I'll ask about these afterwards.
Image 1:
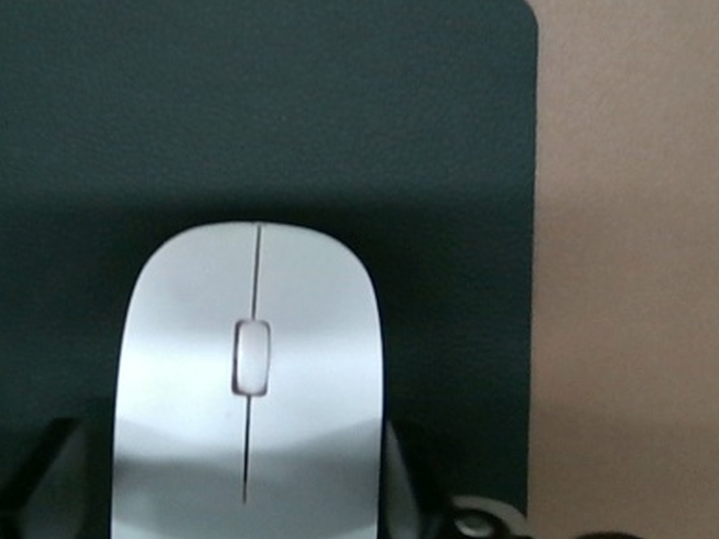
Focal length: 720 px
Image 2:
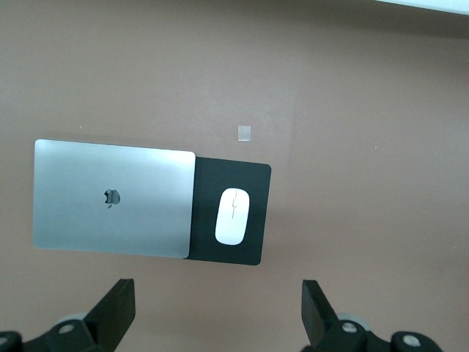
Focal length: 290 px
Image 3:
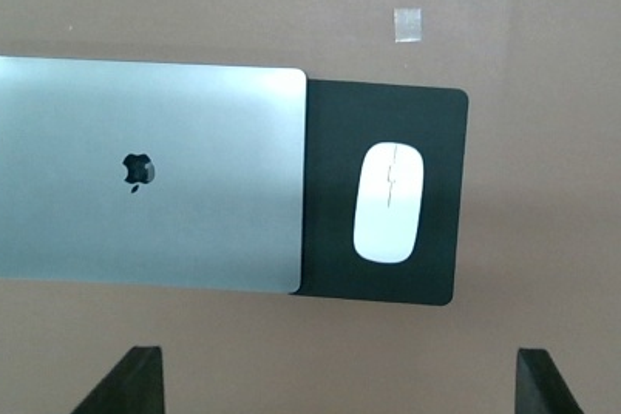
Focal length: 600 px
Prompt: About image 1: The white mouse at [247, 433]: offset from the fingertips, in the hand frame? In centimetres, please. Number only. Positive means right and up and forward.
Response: 0.4, 1.2, -1.7

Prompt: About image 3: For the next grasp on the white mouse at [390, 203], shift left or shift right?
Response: right

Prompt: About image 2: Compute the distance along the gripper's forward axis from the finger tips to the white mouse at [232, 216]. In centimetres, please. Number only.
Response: 39.6

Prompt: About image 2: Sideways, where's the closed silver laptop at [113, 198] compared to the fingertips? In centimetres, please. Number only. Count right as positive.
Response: -22.7

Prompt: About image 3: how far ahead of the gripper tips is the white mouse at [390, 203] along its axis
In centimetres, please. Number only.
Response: 39.4

